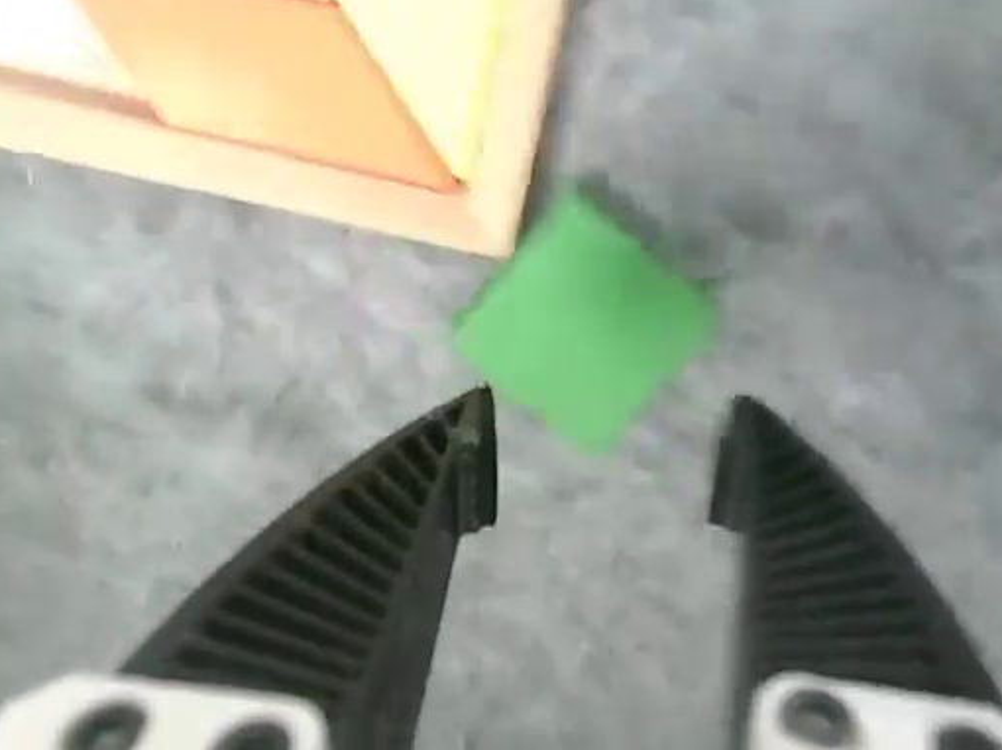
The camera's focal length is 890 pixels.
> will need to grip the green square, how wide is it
Something like 0.036 m.
